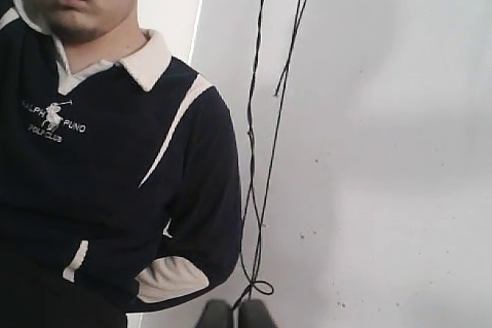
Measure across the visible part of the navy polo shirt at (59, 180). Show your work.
Actual size ≈ 28.2 cm
Edges: (23, 255), (118, 61)
Size in the image = √((118 - 23)² + (255 - 61)²) = 216 px
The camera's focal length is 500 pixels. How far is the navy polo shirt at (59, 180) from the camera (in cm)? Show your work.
Depth = focal length · actual size / size in the image = 500 · 28.2 / 216 = 65.3 cm
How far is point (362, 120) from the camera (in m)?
0.884
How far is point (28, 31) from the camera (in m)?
0.658
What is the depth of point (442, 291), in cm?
74.9
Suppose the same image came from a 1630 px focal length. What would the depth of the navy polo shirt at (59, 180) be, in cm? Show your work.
Depth = focal length · actual size / size in the image = 1630 · 28.2 / 216 = 212.8 cm
